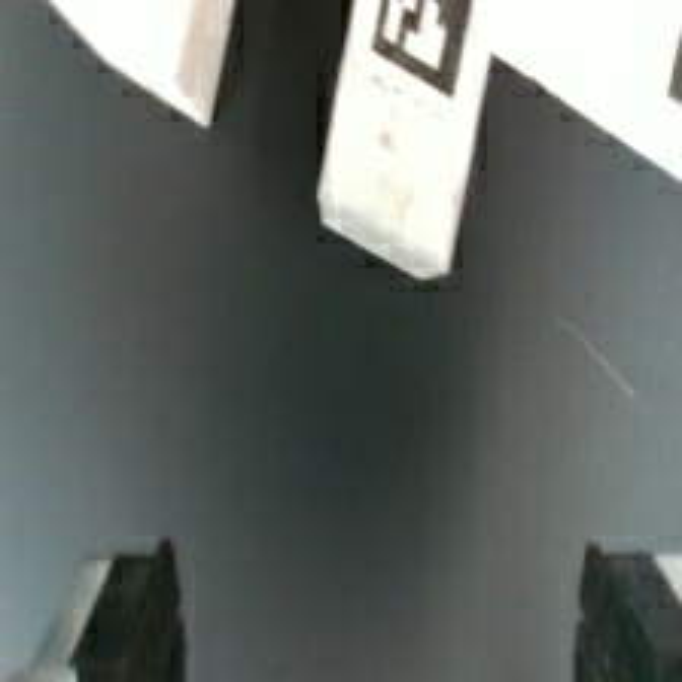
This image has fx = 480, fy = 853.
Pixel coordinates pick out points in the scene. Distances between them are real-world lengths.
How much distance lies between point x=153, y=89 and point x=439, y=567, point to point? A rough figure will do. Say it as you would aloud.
Eleven centimetres
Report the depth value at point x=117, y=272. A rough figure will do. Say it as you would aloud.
Fourteen centimetres
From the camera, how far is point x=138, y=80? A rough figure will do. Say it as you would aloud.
Thirteen centimetres
